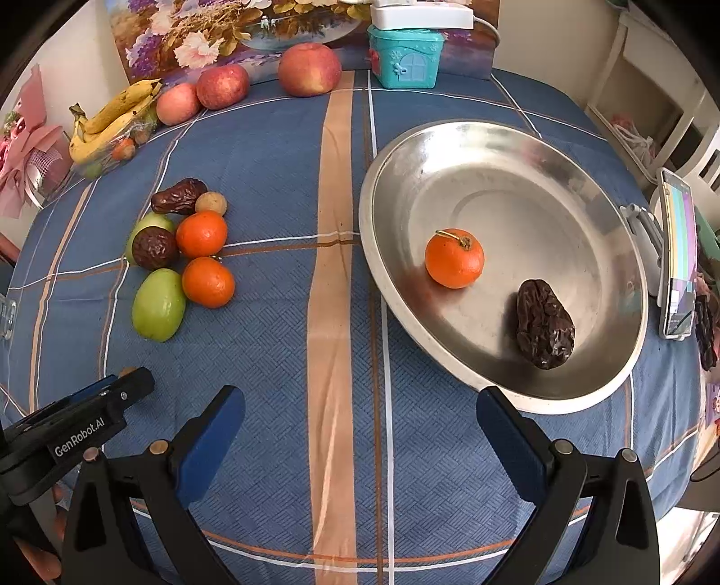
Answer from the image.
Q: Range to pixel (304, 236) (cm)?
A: Roughly 18.5 cm.
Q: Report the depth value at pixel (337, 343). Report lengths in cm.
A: 15.9 cm from the camera.
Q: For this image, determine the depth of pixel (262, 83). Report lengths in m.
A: 0.292 m, roughly.
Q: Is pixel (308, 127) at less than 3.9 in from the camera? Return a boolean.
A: false
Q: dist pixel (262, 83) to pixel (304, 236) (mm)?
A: I get 325 mm.
